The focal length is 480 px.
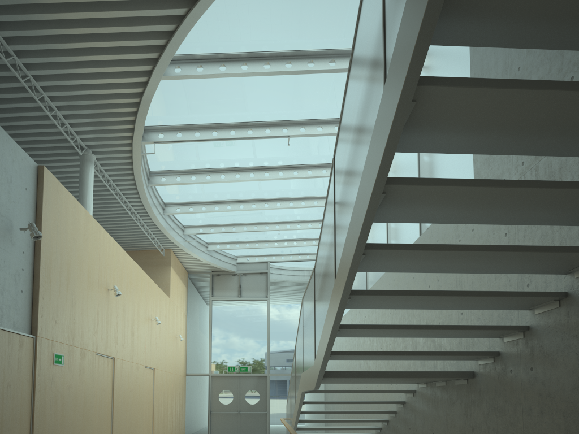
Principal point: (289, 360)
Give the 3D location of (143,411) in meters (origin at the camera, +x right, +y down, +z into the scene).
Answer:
(-3.20, 1.12, 10.51)

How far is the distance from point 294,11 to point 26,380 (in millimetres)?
5354

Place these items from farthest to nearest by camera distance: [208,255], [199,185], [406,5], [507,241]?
[208,255], [199,185], [507,241], [406,5]

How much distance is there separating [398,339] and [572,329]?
4.19m

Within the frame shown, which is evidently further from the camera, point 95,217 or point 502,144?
point 95,217

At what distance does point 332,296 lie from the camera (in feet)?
11.4

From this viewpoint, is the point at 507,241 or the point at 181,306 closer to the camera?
the point at 507,241

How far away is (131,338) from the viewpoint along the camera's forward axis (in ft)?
31.4

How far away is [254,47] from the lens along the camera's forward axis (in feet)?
20.7

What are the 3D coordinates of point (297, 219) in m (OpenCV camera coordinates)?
(0.21, -3.88, 13.20)

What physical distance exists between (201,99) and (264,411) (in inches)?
421

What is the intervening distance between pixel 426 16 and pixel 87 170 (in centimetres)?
733

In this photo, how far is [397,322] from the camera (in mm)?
7420

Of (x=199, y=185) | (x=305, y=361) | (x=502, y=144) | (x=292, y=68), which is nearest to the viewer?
(x=502, y=144)

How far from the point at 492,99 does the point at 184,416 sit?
1499 centimetres

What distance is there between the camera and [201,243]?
14536 mm

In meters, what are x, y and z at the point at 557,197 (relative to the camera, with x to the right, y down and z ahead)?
(1.33, -0.81, 2.39)

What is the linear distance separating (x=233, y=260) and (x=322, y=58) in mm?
10248

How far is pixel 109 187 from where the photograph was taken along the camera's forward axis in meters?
8.76

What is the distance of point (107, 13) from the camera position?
16.2ft

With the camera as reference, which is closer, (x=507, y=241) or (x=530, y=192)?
(x=530, y=192)

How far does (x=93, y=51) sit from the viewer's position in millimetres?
5543

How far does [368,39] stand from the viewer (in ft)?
7.78
